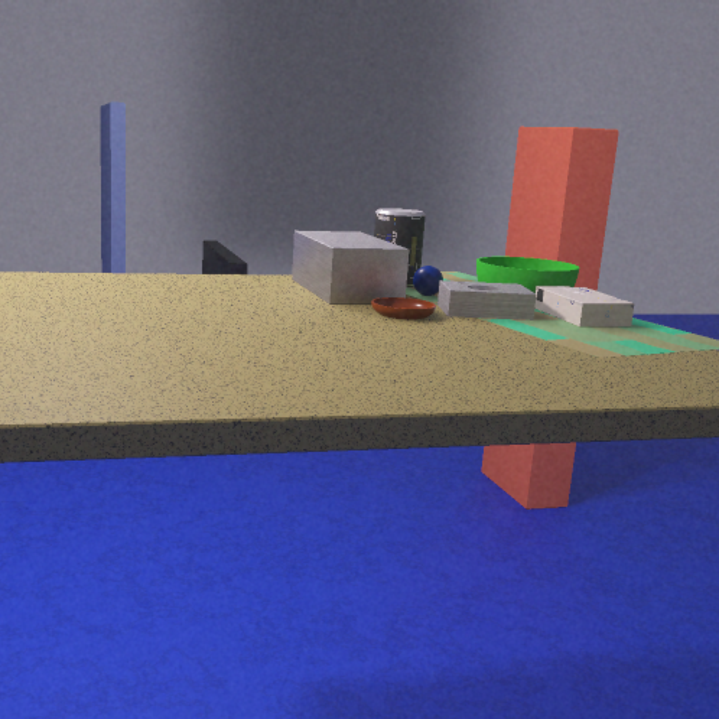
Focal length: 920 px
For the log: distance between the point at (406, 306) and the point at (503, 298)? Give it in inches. 4.8 inches.
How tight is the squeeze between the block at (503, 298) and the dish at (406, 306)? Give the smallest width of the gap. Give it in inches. 0.7 inches.
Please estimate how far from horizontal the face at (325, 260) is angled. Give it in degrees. 90 deg.
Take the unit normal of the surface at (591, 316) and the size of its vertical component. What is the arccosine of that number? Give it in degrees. 90 deg.
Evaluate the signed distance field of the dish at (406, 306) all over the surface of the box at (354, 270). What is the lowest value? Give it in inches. 1.1 inches.
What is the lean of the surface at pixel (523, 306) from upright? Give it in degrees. 0 deg.
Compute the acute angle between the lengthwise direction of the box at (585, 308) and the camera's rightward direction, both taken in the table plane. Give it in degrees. 73 deg.
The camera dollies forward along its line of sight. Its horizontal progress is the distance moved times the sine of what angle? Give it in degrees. 77 deg.
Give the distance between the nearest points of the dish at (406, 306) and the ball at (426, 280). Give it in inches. 4.0 inches.
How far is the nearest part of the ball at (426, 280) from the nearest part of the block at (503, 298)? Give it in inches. 1.9 inches.
